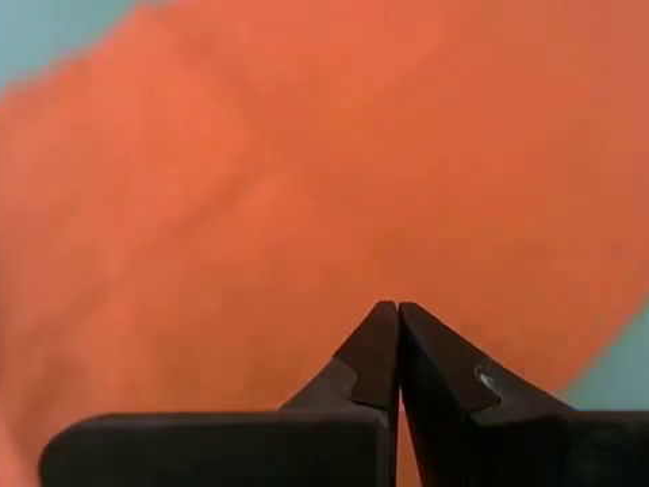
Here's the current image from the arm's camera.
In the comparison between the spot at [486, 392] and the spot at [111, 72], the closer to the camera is the spot at [486, 392].
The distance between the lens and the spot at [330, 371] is 69 mm.
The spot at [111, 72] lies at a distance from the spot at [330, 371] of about 195 mm.
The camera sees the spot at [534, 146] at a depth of 153 mm.
